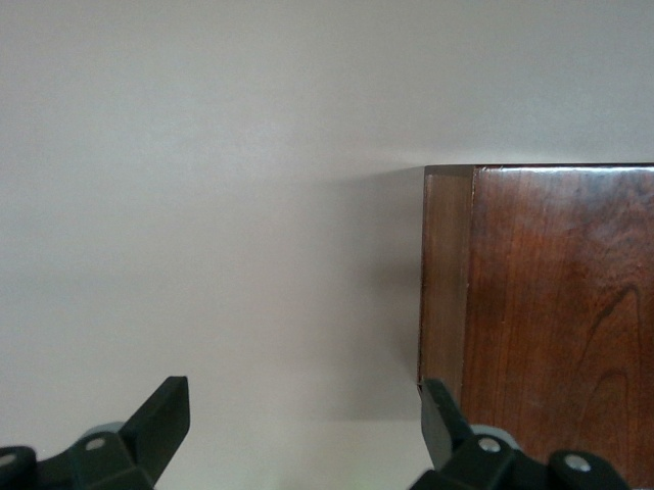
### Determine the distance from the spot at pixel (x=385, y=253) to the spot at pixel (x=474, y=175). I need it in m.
Approximately 0.245 meters.

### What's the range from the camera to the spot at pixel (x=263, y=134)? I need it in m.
Approximately 0.561 meters.

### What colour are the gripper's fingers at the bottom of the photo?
The gripper's fingers are black.

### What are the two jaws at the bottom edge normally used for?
Gripping and holding objects

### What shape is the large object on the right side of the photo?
Boxy, with flat sides

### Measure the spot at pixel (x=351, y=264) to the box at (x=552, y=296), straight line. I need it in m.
Approximately 0.284 meters.

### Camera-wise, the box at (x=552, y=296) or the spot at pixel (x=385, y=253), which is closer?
The box at (x=552, y=296).

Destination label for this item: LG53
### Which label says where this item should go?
LG53

